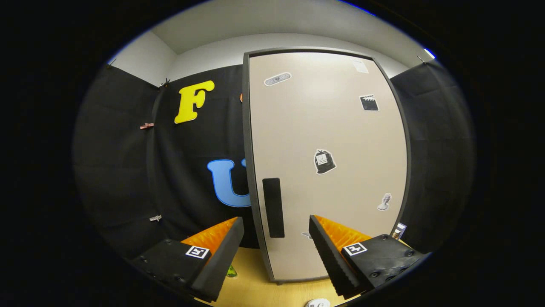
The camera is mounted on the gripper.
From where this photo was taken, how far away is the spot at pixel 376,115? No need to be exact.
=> Somewhere near 23 centimeters.
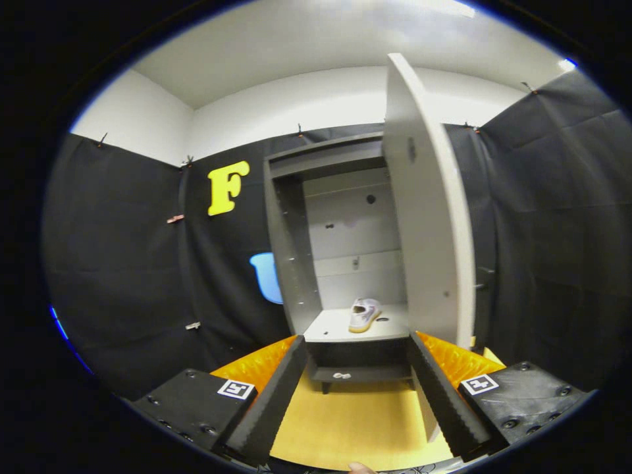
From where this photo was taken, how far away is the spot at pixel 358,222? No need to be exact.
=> Somewhere near 82 centimeters.
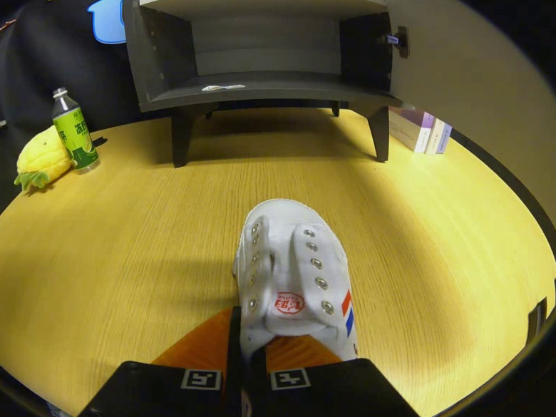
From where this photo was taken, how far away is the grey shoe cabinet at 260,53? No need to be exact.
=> Somewhere near 43 centimeters.
